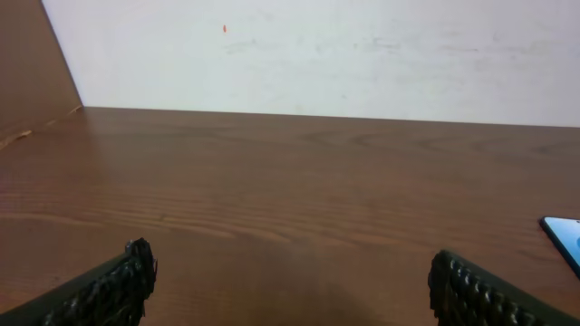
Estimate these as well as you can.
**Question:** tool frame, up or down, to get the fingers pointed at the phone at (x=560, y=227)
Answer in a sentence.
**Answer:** For pointing at the phone at (x=560, y=227), the required vertical shift in the end effector's frame is down.

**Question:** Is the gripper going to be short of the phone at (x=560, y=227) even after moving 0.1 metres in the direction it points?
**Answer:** yes

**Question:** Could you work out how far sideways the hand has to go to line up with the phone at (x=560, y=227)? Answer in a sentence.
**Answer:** The left/right gap between the gripper fingers and the phone at (x=560, y=227) measures 29.8 centimetres to the right.

